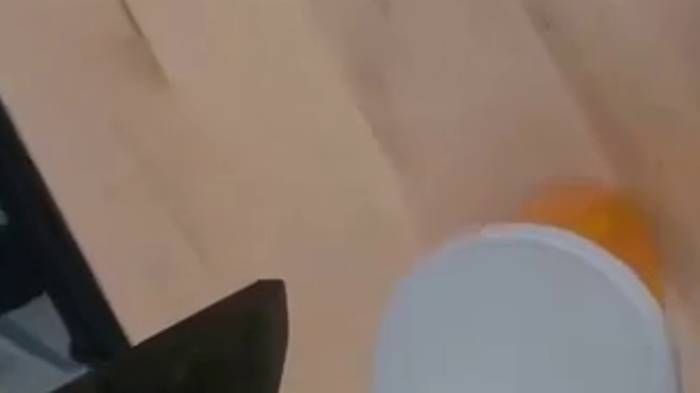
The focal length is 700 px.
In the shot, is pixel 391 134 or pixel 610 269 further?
pixel 391 134

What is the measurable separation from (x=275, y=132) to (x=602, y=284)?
11.2 cm

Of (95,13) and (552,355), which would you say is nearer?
(552,355)

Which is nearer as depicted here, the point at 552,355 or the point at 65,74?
the point at 552,355

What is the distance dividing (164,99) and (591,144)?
115mm

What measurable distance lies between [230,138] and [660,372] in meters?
0.131

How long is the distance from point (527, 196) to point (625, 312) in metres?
0.071

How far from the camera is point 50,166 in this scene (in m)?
0.219

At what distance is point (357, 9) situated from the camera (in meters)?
0.167

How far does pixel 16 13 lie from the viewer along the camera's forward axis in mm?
214

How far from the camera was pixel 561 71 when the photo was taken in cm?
14.9

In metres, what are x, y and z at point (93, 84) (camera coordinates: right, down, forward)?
(-0.072, -0.032, 0.207)

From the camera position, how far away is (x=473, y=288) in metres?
0.096

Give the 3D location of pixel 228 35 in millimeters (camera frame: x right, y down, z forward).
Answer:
(-31, -42, 184)

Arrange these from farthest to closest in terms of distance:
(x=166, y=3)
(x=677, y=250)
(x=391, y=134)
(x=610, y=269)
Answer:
(x=166, y=3), (x=391, y=134), (x=677, y=250), (x=610, y=269)

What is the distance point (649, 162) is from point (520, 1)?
4.6 cm

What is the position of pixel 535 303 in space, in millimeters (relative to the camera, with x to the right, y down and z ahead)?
(25, 15, 92)

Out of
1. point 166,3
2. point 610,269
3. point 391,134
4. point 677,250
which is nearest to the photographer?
point 610,269

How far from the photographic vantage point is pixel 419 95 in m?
0.164

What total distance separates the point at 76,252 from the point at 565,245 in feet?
0.560

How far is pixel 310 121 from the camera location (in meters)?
0.178

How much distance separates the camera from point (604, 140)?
5.79 inches

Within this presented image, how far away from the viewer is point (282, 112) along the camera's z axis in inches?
7.14
